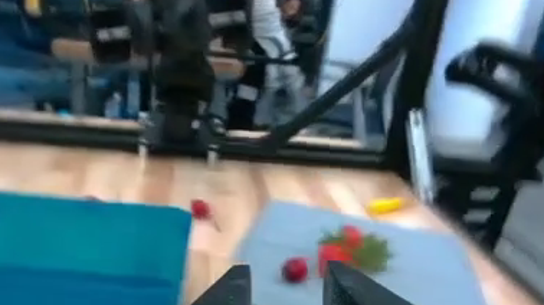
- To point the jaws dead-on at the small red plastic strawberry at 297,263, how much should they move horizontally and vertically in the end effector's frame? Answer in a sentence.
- Move 3.9 cm right and 14.6 cm down.
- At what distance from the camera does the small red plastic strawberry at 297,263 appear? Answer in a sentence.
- That's 43.2 cm.
